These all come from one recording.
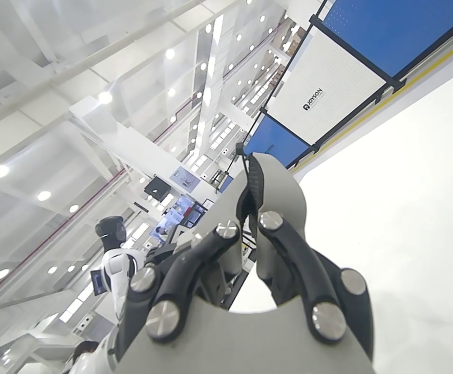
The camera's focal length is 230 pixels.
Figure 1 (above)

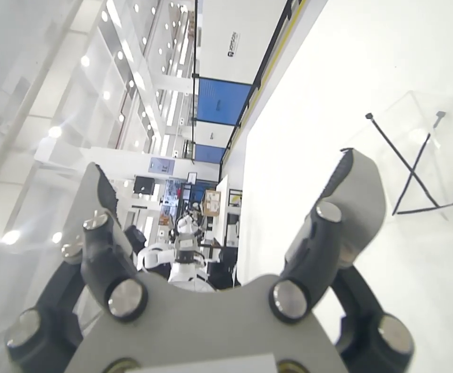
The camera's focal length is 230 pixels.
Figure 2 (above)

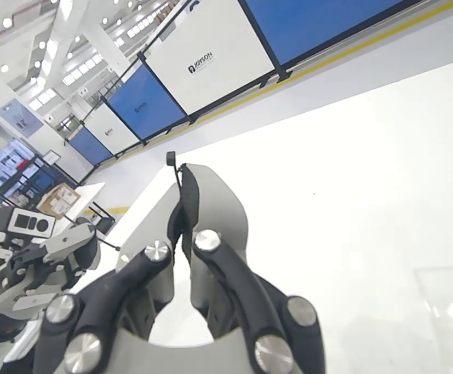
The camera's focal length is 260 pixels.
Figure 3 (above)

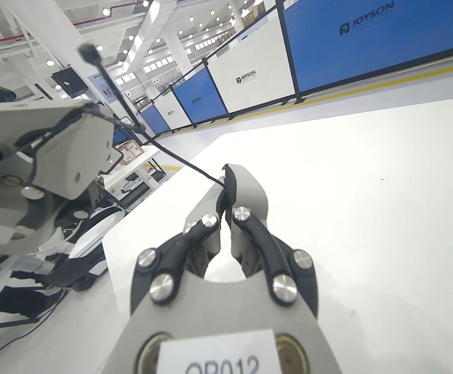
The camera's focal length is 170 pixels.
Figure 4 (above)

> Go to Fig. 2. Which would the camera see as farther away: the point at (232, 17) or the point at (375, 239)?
the point at (232, 17)
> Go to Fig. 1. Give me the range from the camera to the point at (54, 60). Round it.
450 cm
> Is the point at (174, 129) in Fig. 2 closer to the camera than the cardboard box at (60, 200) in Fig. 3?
no
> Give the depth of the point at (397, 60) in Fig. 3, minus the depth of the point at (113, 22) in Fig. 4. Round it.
-272 cm
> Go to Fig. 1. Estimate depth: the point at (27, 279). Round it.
609 cm
